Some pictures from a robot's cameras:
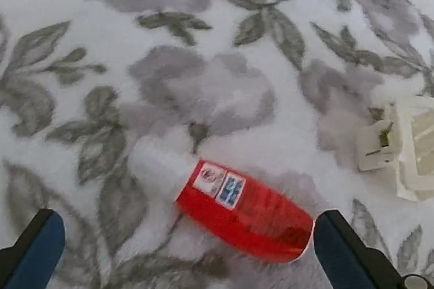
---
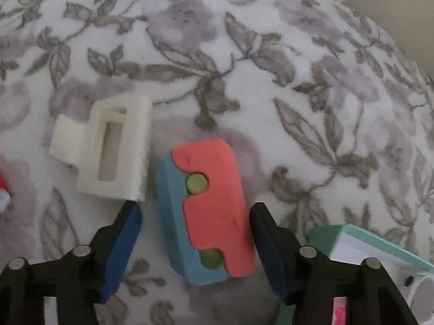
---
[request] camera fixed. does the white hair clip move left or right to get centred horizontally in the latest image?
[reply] right
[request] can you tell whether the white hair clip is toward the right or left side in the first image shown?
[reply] right
